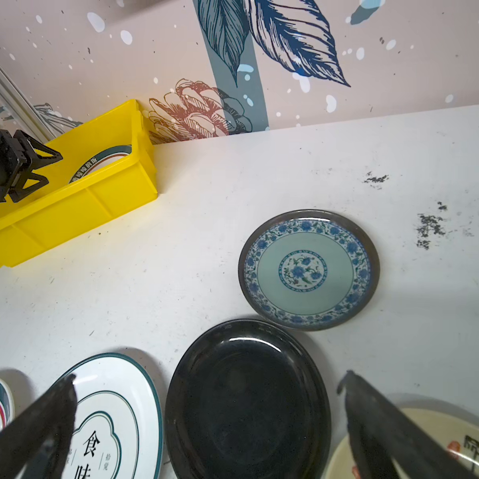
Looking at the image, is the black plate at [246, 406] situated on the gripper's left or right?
right

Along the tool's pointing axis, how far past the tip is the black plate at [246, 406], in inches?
~3.9 inches

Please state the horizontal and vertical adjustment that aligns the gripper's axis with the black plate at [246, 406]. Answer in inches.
right by 1.3 inches and down by 6.3 inches

